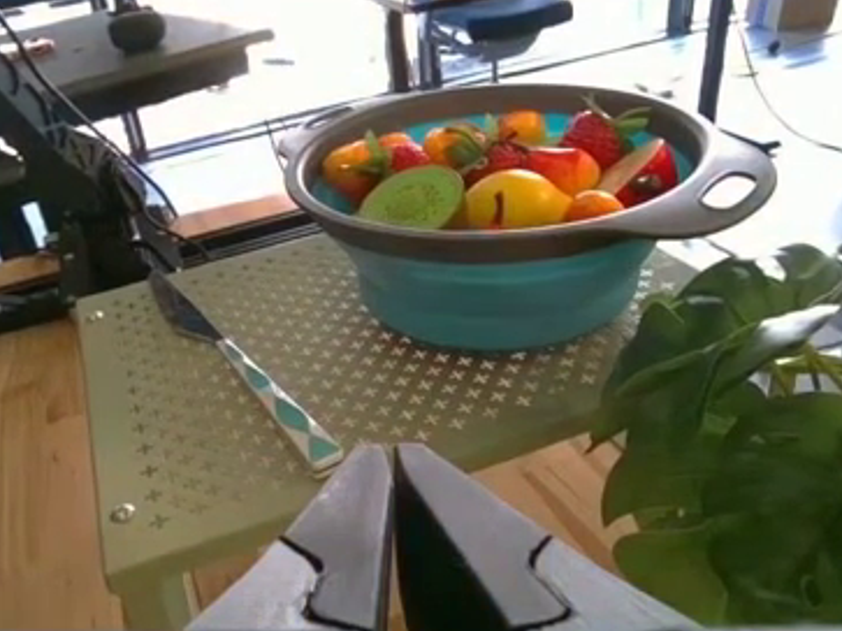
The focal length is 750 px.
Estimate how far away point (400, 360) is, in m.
0.360
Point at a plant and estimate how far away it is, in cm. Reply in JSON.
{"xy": [806, 511], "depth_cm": 21.6}
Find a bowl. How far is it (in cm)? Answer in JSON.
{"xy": [476, 291], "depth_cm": 31.1}
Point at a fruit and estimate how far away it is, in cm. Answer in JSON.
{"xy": [641, 177], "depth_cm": 32.1}
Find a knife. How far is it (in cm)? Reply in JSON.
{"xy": [316, 444], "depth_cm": 30.4}
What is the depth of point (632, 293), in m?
0.347
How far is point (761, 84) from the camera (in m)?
3.480
